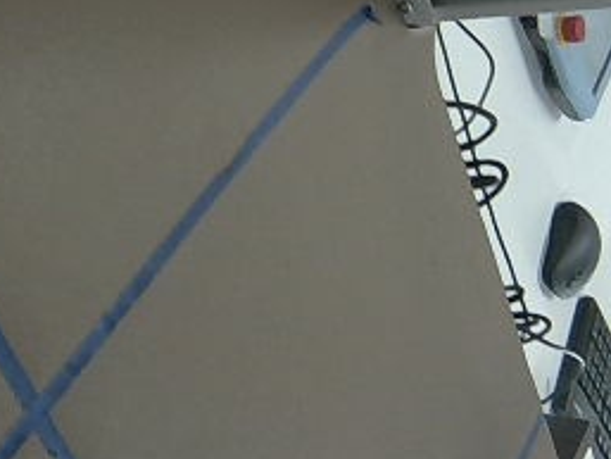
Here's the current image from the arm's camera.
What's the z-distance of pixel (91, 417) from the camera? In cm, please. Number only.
49.7
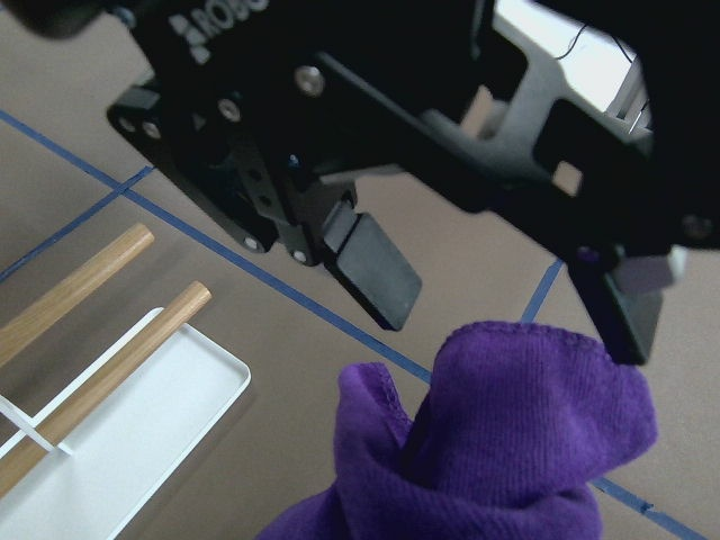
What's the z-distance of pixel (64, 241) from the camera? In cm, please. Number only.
48.2
